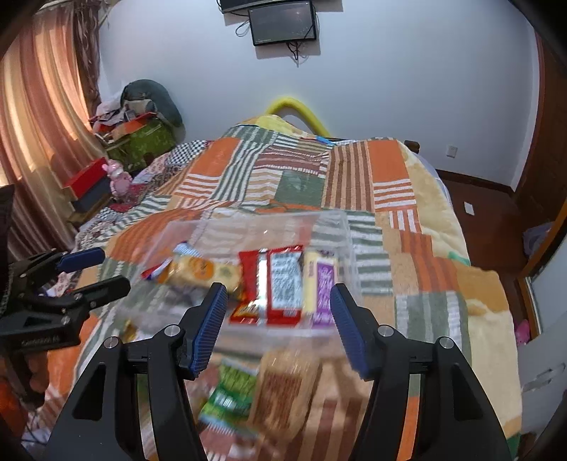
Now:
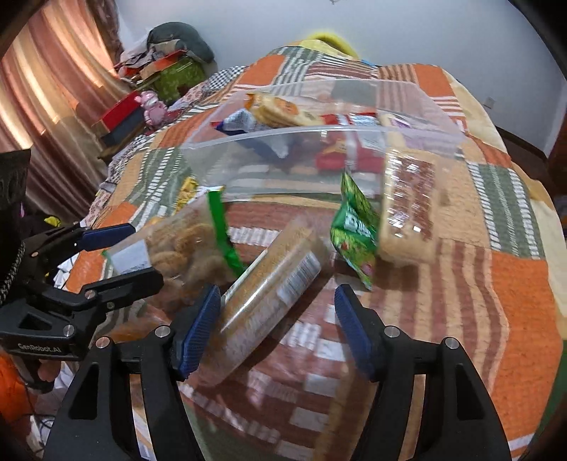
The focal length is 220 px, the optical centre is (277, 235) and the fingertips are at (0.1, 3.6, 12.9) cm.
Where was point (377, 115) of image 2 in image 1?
[304, 251]
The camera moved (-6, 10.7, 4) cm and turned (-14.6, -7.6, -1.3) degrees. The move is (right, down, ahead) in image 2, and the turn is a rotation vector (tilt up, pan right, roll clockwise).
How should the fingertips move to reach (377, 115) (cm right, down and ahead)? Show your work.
Same point in image 1: (304, 251)
Lens distortion: too large to triangulate
Estimated depth ~ 23.6 cm
Right of the camera ~ 13.3 cm
Down from the camera ~ -15.9 cm
Offset = (right, down, depth) - fingertips = (13.3, -15.9, 23.6) - (0.1, 3.6, 12.9) = (13.2, -19.5, 10.7) cm
Would the fingertips close on that exact spot? no
